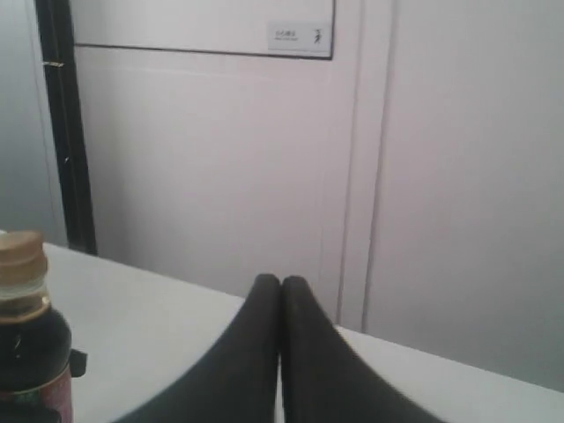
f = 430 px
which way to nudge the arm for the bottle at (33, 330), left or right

left

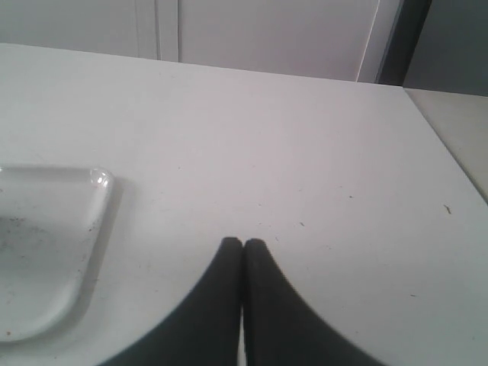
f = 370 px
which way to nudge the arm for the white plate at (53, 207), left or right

left

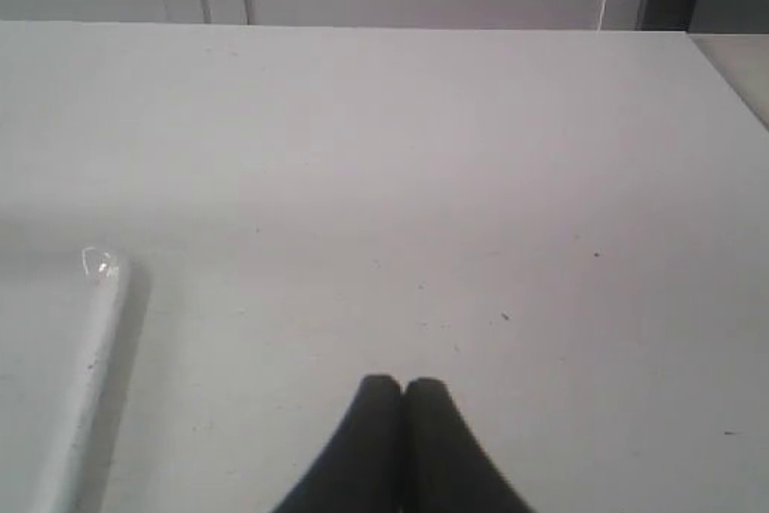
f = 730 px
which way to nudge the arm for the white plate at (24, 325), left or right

left

